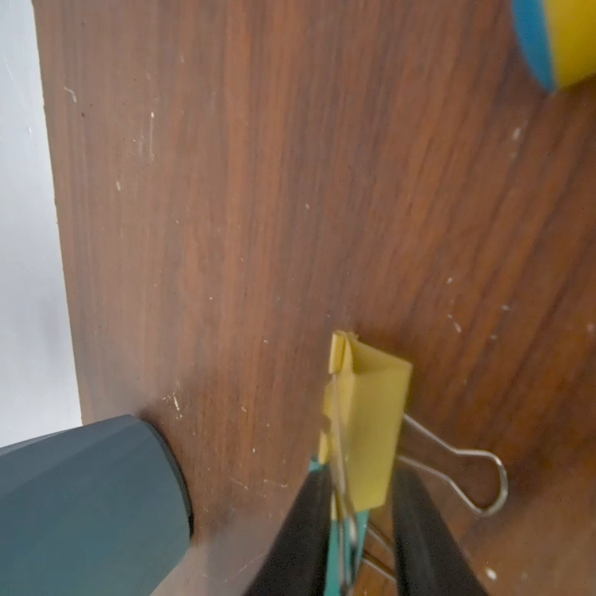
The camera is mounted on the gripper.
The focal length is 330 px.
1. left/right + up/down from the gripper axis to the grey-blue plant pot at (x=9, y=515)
left: 0.164 m and down: 0.069 m
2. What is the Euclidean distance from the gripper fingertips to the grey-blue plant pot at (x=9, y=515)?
about 0.181 m
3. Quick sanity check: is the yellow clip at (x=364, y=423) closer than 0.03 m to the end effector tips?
yes
